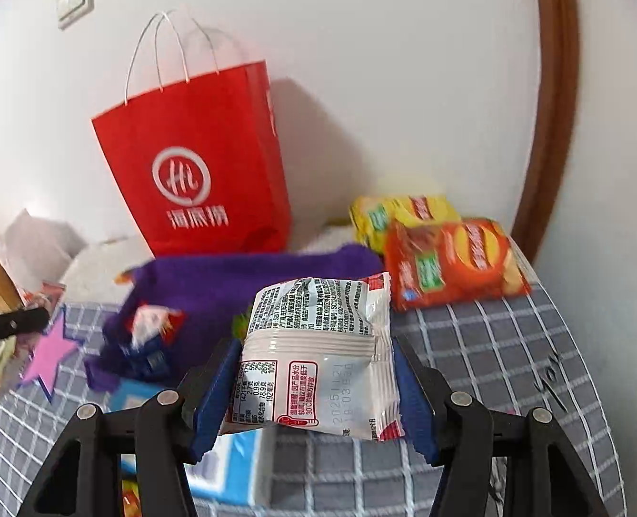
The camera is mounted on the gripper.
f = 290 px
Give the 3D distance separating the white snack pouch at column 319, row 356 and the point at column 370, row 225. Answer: ~31.7 cm
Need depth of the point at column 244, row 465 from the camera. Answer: ~17.1 cm
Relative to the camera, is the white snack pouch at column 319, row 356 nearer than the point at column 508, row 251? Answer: yes
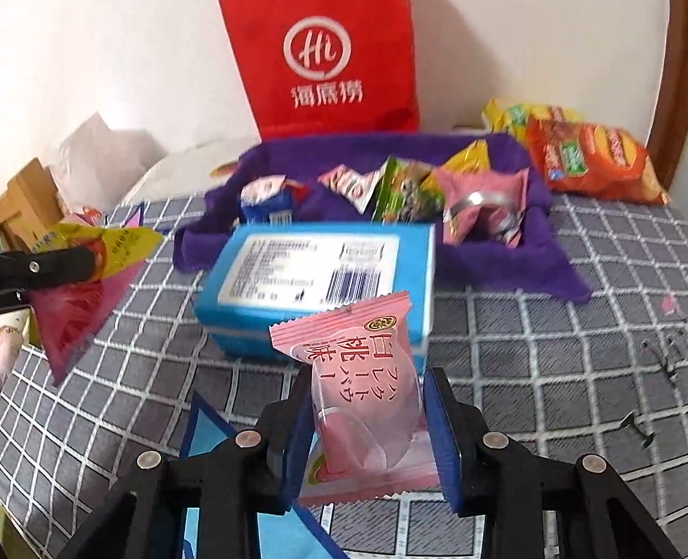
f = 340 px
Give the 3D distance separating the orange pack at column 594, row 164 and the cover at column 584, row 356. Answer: ~24.3 cm
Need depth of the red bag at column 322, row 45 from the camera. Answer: ~33.5 cm
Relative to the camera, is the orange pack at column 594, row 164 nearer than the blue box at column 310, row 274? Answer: no
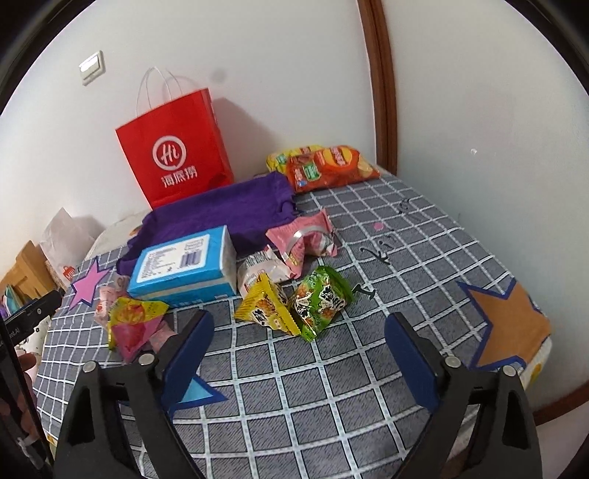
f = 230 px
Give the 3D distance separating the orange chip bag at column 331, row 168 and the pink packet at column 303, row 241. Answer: ~24.7 cm
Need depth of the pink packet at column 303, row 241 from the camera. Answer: ~28.5 cm
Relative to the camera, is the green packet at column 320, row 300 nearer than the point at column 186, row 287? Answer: yes
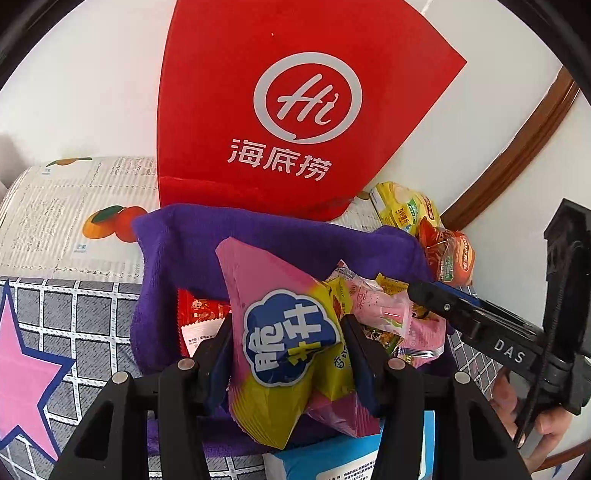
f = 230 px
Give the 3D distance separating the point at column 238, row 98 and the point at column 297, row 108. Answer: ~4.5 cm
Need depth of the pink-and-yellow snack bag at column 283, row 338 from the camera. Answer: ~7.8 cm
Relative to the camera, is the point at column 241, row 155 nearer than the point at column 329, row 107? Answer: no
